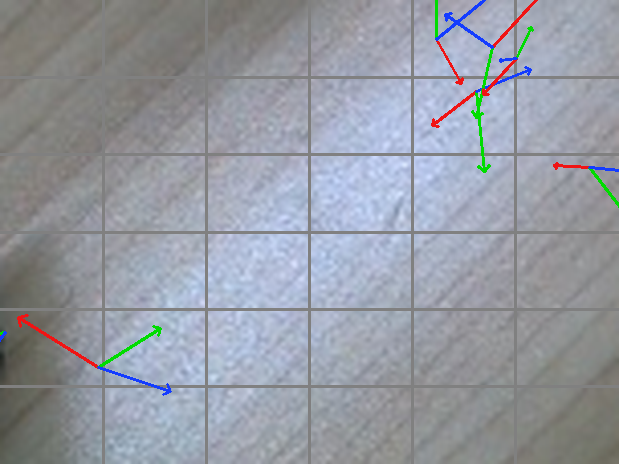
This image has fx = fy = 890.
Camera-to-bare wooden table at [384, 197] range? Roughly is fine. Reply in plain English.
Looks like 10 cm.
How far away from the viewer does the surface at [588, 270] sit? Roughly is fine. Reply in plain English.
The depth is 10 cm.
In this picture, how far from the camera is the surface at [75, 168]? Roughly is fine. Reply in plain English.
The camera is 11 cm from the surface at [75, 168].
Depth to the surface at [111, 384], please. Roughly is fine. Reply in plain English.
10 cm or so.
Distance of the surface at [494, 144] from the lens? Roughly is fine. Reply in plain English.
Estimated at 11 cm.
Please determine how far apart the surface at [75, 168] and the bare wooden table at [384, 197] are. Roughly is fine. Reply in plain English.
Estimated: 4 cm.
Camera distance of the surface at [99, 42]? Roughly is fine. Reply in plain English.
Around 11 cm.
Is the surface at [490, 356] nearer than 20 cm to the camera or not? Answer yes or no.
yes
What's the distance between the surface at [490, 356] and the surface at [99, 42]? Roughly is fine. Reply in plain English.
It's about 6 cm.
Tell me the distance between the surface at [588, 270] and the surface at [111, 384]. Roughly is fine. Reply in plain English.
Around 5 cm, point to point.
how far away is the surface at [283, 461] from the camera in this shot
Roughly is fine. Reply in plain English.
Estimated at 10 cm.
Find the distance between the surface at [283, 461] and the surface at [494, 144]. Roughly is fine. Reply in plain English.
Approximately 4 cm.
